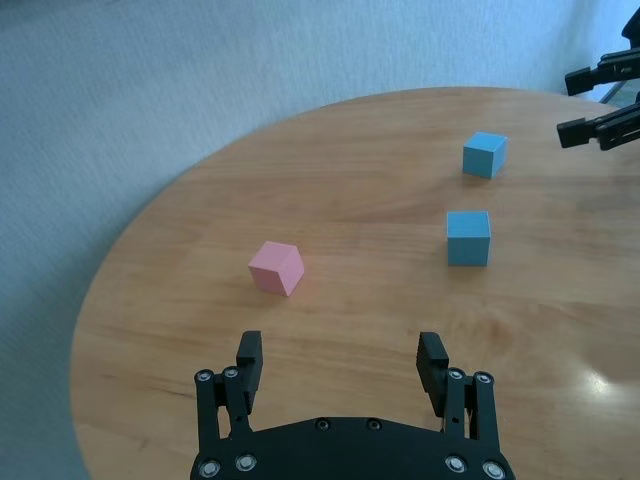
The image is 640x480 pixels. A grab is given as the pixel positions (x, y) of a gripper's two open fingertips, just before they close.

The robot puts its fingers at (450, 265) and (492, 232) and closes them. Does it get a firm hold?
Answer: Yes

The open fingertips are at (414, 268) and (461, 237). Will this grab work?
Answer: No

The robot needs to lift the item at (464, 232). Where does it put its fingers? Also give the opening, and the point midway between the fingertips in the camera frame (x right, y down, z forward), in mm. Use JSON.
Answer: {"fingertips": [[433, 244], [502, 246]], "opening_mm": 52, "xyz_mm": [120, 1, 310]}

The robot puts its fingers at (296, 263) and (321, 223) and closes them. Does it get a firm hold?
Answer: No

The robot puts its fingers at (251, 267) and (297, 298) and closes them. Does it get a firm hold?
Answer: Yes

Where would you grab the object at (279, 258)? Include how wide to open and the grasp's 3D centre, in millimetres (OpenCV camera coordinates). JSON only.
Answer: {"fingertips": [[230, 290], [329, 257]], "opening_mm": 88, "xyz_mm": [-30, 25, 332]}

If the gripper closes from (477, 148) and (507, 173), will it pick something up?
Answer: Yes

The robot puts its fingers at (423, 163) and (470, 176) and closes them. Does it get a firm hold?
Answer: No

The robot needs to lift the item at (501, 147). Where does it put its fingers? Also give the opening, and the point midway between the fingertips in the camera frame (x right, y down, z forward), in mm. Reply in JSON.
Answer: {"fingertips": [[459, 157], [511, 167]], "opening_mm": 52, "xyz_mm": [168, -81, 389]}

